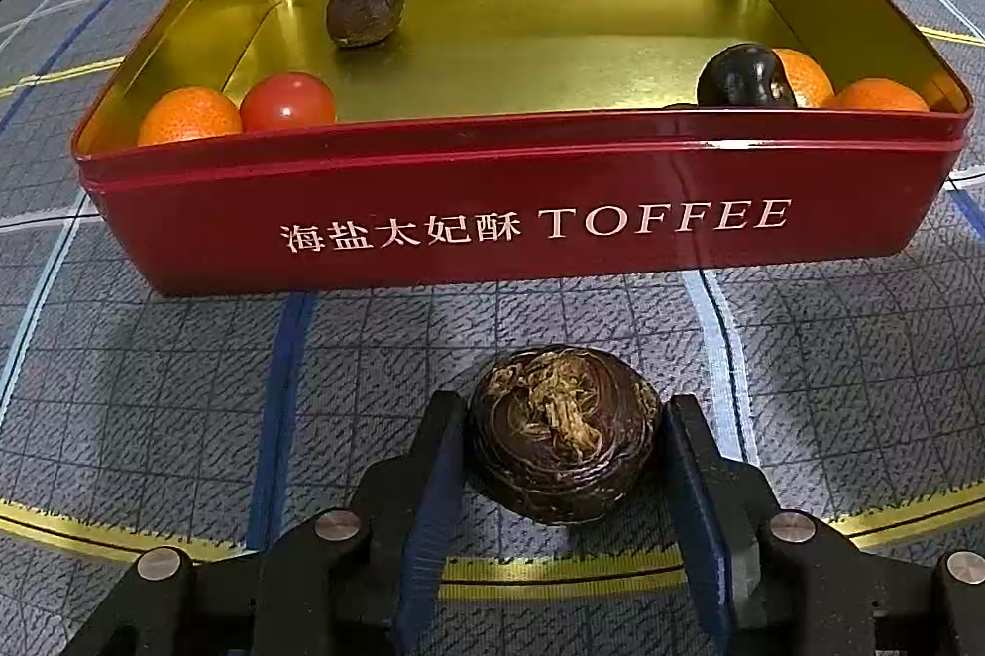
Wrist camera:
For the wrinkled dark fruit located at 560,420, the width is 3.4 cm.
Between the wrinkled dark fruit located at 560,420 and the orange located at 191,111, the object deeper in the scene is the orange.
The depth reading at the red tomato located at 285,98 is 16.1 cm.
